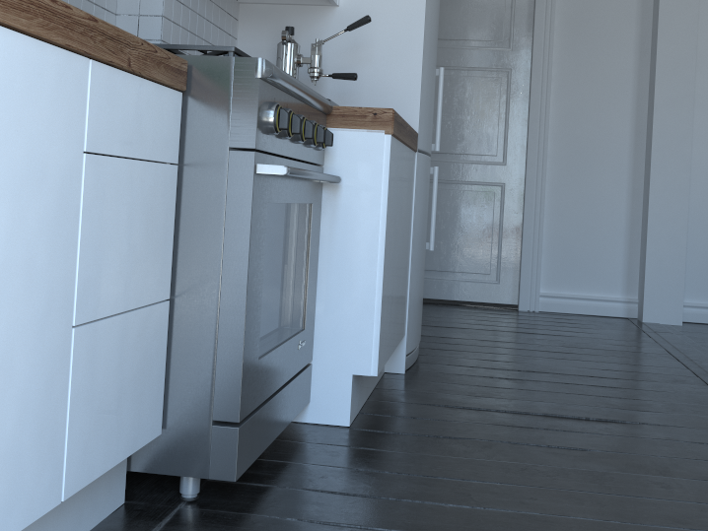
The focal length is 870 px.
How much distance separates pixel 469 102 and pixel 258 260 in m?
3.82

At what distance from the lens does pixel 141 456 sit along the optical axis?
1.77 m

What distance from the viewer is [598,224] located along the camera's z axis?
5229mm

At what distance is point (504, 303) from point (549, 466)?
3286 millimetres

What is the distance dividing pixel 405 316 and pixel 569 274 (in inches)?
94.9

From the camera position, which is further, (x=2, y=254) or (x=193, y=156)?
(x=193, y=156)

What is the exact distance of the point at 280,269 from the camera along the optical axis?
2.00 meters

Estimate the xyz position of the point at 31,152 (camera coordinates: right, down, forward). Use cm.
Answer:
(-43, -15, 117)

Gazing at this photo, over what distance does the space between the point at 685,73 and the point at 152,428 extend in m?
4.19

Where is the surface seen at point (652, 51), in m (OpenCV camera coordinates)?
(1.79, -1.28, 5.06)

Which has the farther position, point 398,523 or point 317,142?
point 317,142

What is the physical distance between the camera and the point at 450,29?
210 inches

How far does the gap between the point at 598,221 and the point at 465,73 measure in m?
1.22

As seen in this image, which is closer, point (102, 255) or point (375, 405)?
point (102, 255)

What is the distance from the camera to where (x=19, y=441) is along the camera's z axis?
1216 mm

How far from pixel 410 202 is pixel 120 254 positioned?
1693 mm

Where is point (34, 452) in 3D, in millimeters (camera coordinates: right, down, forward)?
(-447, 260, 1259)

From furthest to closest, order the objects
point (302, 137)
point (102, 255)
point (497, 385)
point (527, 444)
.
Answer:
point (497, 385) → point (527, 444) → point (302, 137) → point (102, 255)

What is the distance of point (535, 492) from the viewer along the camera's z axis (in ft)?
6.43

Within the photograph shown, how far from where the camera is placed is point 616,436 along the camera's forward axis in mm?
2465

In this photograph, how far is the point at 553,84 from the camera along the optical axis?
5.21m

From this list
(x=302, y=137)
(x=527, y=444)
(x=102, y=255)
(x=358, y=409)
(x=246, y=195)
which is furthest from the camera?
(x=358, y=409)

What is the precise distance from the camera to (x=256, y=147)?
1.70 metres
